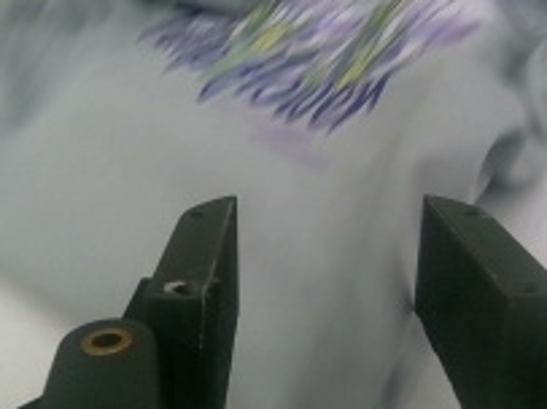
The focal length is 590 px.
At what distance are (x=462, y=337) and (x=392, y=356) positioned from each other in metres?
0.031

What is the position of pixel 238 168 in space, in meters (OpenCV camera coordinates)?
(-0.011, -0.012, 0.192)

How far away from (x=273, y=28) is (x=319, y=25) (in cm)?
2.6

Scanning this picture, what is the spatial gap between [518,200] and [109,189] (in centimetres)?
13.8

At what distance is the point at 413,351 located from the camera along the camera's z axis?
118 millimetres

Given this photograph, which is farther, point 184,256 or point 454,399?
point 454,399

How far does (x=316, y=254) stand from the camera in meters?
0.156

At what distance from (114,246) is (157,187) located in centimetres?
2.6

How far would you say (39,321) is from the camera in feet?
0.642

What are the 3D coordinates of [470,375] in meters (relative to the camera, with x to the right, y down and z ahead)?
(0.027, 0.024, 0.081)

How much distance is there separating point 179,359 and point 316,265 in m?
0.084

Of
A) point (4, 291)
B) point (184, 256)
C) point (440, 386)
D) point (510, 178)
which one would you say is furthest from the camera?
point (4, 291)

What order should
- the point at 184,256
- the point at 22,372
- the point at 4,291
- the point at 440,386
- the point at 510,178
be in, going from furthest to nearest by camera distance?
the point at 4,291
the point at 22,372
the point at 510,178
the point at 440,386
the point at 184,256

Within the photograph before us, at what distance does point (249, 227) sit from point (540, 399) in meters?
0.113

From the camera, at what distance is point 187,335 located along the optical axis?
0.237ft

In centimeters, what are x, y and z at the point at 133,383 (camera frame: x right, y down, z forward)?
(-1.5, 1.9, 6.1)

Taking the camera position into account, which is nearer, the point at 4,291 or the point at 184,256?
the point at 184,256

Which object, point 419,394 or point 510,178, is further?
point 510,178

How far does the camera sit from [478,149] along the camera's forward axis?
4.81 inches

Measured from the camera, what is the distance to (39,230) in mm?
213

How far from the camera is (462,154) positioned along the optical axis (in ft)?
0.405

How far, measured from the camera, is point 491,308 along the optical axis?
2.95 inches

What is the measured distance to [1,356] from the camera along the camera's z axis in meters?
0.191
